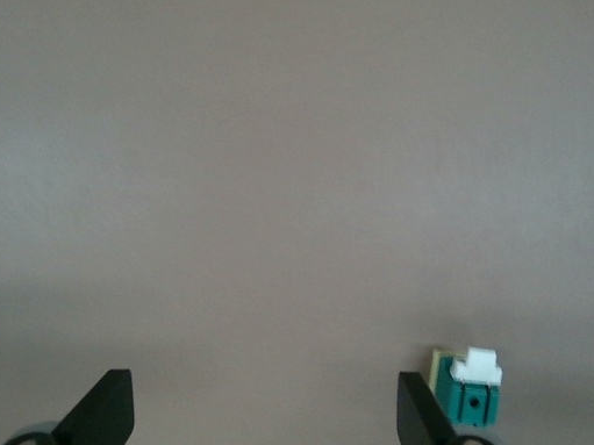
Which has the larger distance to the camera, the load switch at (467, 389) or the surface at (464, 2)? surface at (464, 2)
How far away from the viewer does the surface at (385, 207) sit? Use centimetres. 41.8
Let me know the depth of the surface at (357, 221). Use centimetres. 41.6
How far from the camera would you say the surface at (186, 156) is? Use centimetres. 41.0
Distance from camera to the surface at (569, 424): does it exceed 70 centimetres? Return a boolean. False
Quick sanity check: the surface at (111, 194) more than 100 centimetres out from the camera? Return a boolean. False
